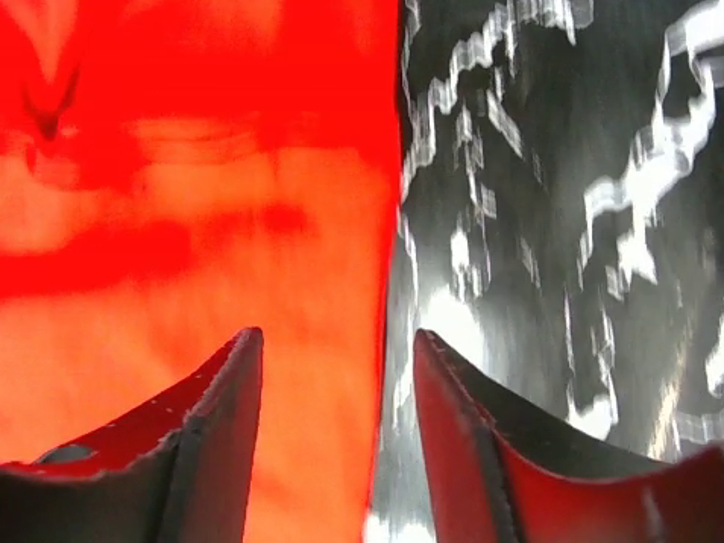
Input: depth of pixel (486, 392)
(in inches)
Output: Its depth is about 4.0 inches.
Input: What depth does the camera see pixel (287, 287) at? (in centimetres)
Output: Maybe 21.1 centimetres.
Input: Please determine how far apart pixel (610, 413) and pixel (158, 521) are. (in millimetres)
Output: About 192 millimetres.
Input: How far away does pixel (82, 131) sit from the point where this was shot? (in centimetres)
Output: Approximately 20.5 centimetres.
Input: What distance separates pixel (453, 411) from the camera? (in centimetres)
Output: Maybe 9.8 centimetres.
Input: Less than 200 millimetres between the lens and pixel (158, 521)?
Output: Yep
